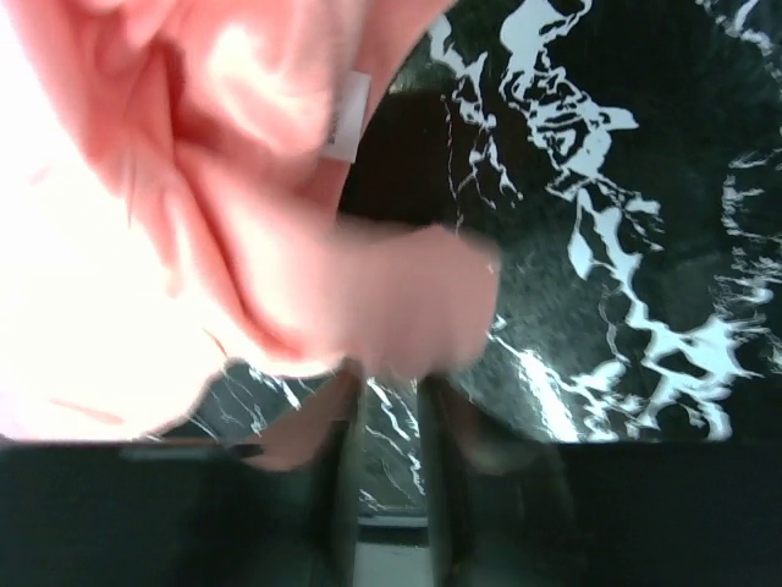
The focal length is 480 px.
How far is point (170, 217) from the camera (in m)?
0.131
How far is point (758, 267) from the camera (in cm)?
13.4
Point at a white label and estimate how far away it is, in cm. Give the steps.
Location: (343, 140)
Edges: (337, 160), (358, 73)
Apparent span = √((358 − 337)² + (160 − 73)²) = 89 px
Real span ≈ 2.5 cm
Depth = focal length × real span ÷ apparent span = 480 × 2.5 ÷ 89 = 13.5 cm
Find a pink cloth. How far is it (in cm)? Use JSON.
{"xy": [172, 243], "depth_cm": 13.3}
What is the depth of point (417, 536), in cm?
30.6
